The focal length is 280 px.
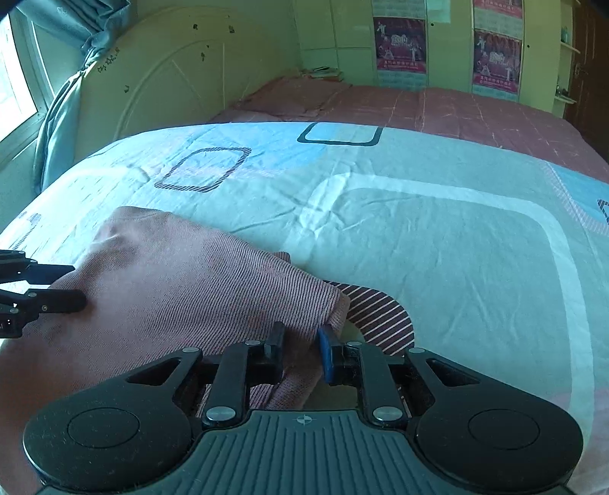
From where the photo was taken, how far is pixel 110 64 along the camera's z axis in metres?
0.605

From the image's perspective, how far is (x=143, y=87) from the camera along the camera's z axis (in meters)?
0.775

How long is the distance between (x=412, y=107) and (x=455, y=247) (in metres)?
1.284

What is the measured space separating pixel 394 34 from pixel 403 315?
7.351 ft

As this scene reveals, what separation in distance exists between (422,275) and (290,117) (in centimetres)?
118.8

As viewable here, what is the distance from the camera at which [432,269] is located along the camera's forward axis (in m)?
0.186

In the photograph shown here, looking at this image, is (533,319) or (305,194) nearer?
(533,319)

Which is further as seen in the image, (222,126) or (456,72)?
(456,72)

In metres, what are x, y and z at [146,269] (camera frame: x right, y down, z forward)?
(-0.110, 0.004, 0.176)

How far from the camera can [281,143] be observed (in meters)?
0.352

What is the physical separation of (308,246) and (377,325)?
8.6 centimetres

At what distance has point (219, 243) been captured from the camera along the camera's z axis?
178mm

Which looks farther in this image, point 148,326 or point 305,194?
point 305,194

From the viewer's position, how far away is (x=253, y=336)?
0.138m

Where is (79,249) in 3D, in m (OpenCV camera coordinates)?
(-0.270, -0.017, 0.263)

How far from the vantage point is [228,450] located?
46 mm

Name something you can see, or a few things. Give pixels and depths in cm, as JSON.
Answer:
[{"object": "white headboard", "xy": [164, 79], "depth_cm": 84.8}, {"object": "garment", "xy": [182, 289], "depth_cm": 16.0}]

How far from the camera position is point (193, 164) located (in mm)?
349
